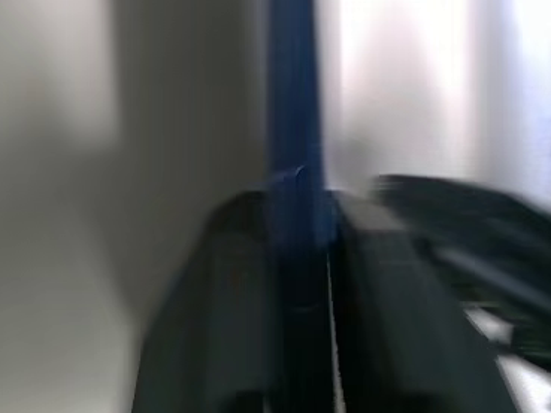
### Checking: how far is the point at (545, 292) from my camera right now?
15.9 cm.

### What distance separates the phone located at (291, 26) from the camera?
7.9 cm.

### Would you say the point at (41, 361) sits under 5 cm away from the camera? Yes or no?
No.

